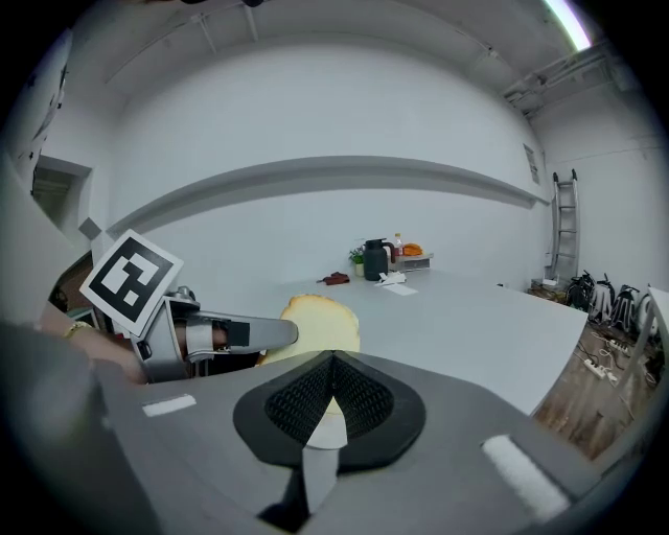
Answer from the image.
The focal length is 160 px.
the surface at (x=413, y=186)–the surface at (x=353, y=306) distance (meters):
1.002
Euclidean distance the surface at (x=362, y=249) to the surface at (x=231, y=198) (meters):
0.918
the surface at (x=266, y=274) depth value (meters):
0.973
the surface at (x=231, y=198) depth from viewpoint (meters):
0.883
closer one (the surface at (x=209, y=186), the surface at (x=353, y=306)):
surface at (x=353, y=306)
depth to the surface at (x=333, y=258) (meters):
1.008
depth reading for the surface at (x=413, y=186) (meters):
1.003
